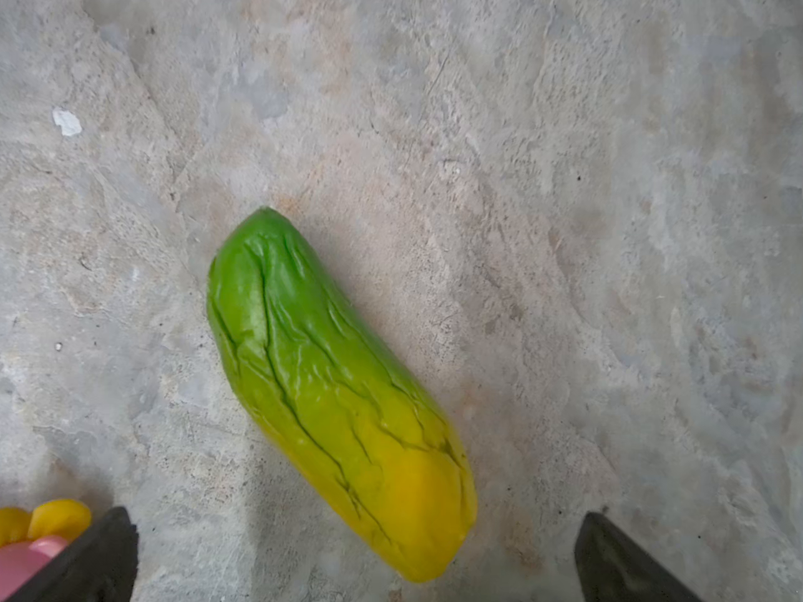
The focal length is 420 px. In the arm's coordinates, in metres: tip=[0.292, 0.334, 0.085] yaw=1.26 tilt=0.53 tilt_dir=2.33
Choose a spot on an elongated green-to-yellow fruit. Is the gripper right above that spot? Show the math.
Elongated green-to-yellow fruit: at (337, 402)
Going straight down, the gripper lands at: (329, 481)
Offset right in the image ≈ 0.002 m
Offset up in the image ≈ 0.022 m
Image right, in the arm's axes = (cos(yaw), sin(yaw)) = (cos(1.26), sin(1.26)) = (0.306, 0.952)
Image up, in the arm's axes = (-sin(yaw), cos(yaw)) = (-0.952, 0.306)
Move = offset right · image right + offset up · image up = 0.002 · (0.306, 0.952) + 0.022 · (-0.952, 0.306) = (-0.020, 0.009) m
New position = tip + move = (0.292, 0.334) + (-0.020, 0.009) = (0.272, 0.343) m
Distance to move = √((-0.020)² + 0.009²) = 0.022 m
Lined up (within 0.02 m)? 0.022 ≥ 0.02, so no
